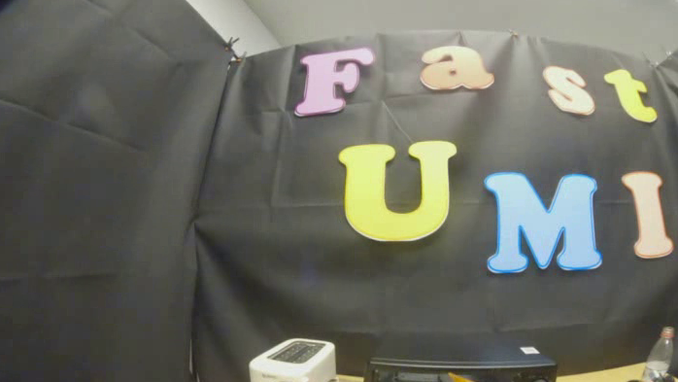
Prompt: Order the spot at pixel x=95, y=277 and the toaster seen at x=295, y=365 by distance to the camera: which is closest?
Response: toaster seen at x=295, y=365

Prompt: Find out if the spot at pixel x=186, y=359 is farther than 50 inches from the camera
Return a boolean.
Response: False

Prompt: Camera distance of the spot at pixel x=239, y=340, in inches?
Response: 35.6

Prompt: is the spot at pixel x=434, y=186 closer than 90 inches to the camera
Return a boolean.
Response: True

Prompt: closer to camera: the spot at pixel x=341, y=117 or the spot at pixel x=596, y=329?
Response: spot at pixel x=596, y=329

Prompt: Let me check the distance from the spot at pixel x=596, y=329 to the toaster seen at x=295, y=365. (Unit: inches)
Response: 34.7

